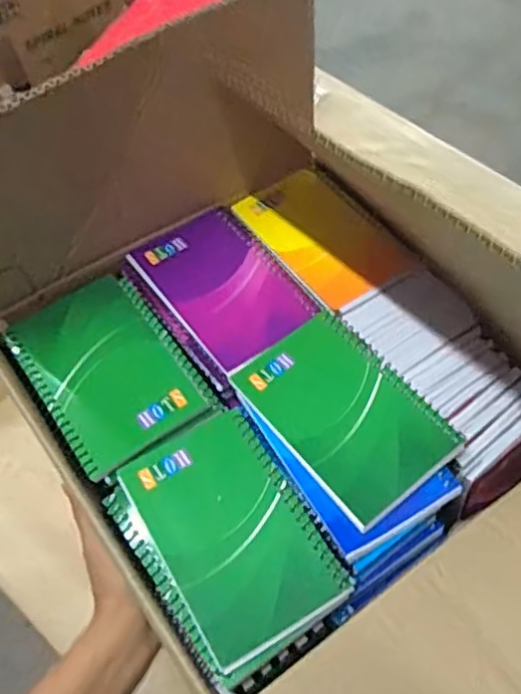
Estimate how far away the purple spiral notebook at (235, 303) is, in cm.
44.4
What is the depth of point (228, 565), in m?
0.355
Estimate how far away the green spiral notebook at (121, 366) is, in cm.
40.0
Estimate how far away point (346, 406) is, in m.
0.385
